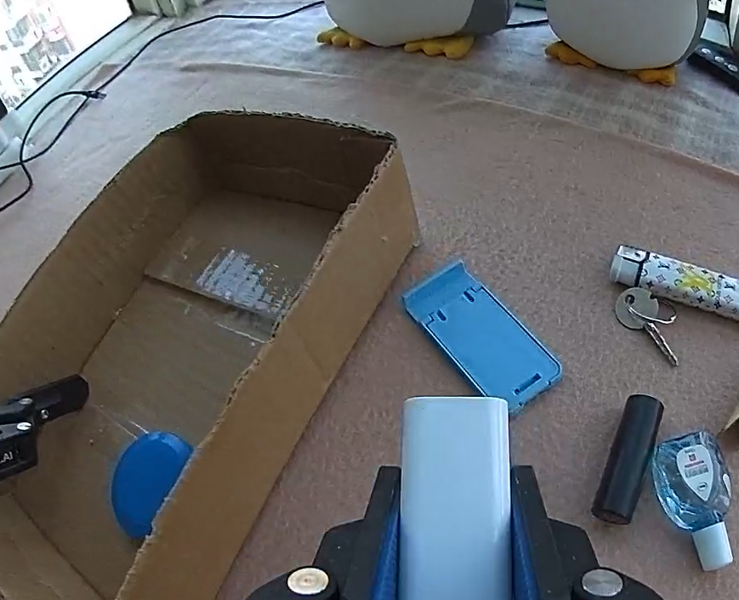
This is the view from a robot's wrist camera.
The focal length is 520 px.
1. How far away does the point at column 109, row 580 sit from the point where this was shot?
The depth is 201 millimetres.
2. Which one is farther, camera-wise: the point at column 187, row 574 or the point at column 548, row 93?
The point at column 548, row 93 lies farther out.
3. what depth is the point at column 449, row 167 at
Estimated at 309 millimetres.
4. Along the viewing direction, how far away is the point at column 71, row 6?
Depth: 560 millimetres.
